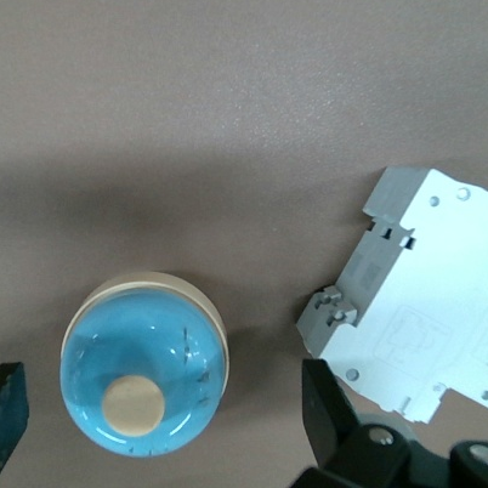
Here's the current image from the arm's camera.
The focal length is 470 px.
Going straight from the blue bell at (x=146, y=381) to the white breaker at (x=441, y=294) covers 3.8 inches.
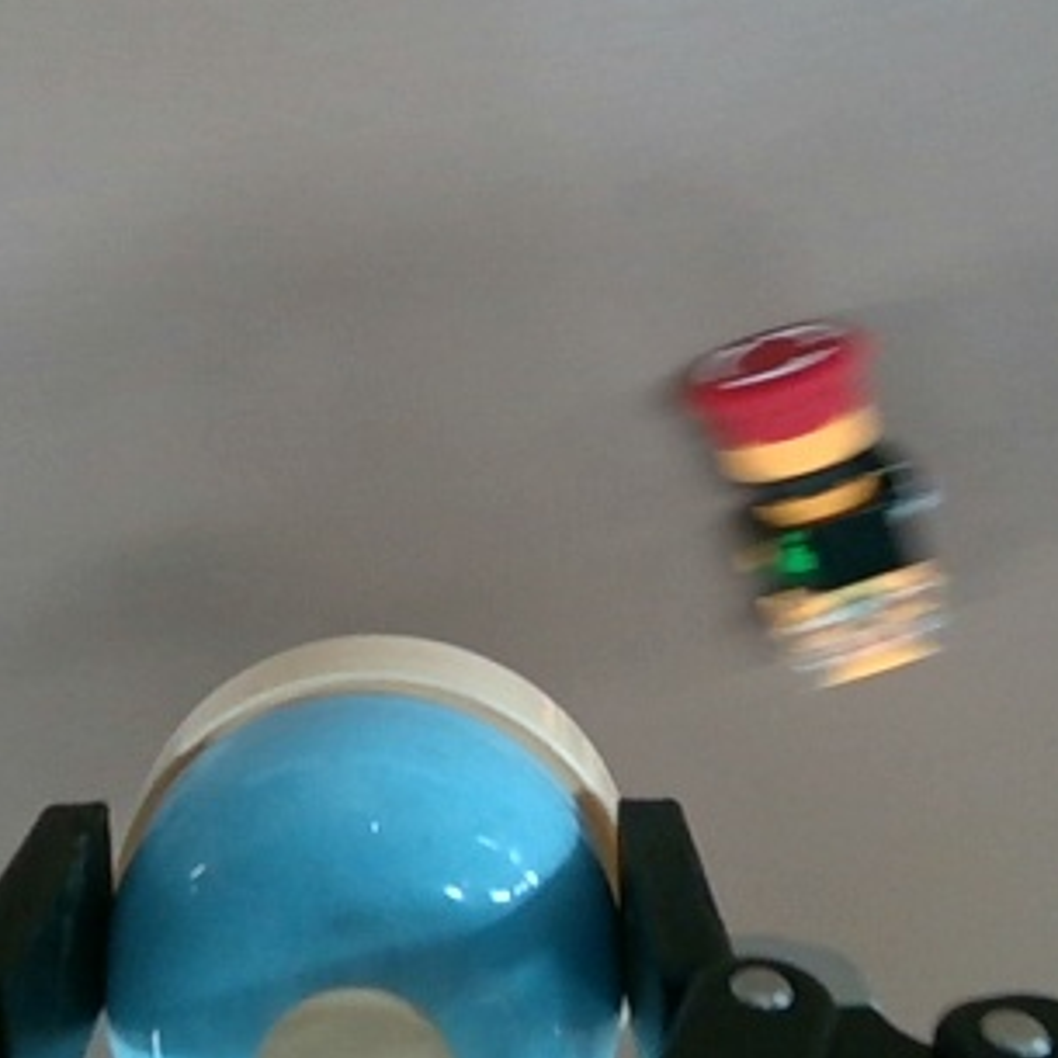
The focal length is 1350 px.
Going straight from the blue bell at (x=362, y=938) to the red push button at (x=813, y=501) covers 7.5 inches.
